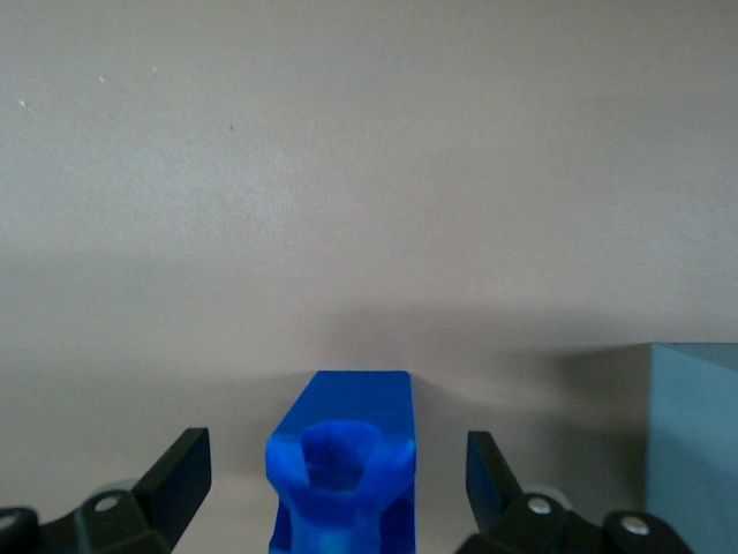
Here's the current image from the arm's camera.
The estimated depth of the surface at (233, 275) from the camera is twenty-one centimetres.
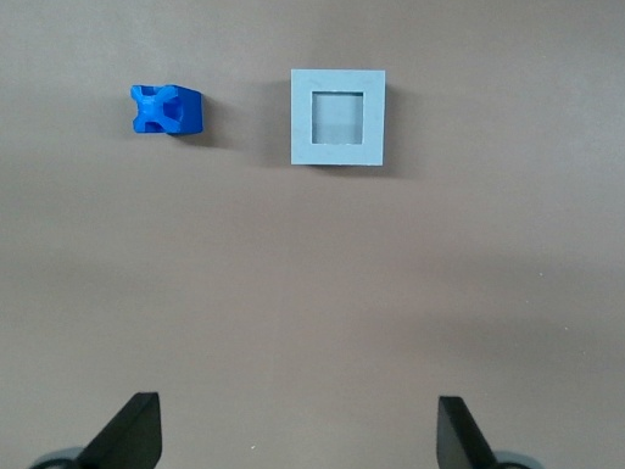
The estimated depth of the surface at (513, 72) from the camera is fifty-one centimetres.
